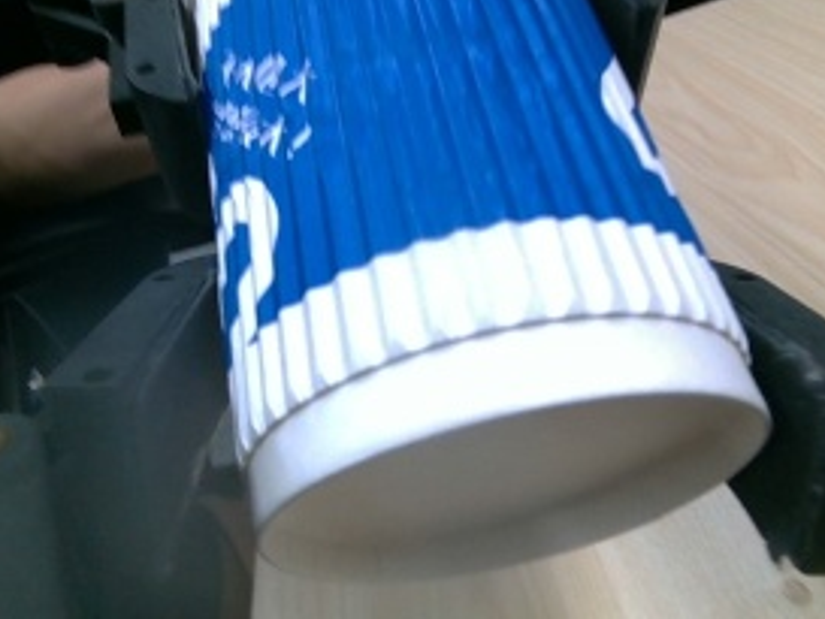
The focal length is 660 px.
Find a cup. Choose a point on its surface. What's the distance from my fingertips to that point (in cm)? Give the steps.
Where the fingertips would meet: pixel (440, 294), depth ≈ 11.2 cm
Cup: pixel (494, 394), depth ≈ 6.1 cm
Ahead = object depth - fingertip depth = 6.1 - 11.2 = -5.1 cm
Right of the fingertips ≈ 0.1 cm
Down from the fingertips ≈ 0.6 cm
Distance = √(ahead² + right² + down²) = √((-5.1)² + 0.1² + 0.6²) = 5.1 cm
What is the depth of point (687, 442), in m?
0.07
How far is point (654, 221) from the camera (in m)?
0.07
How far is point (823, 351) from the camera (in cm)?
6.9
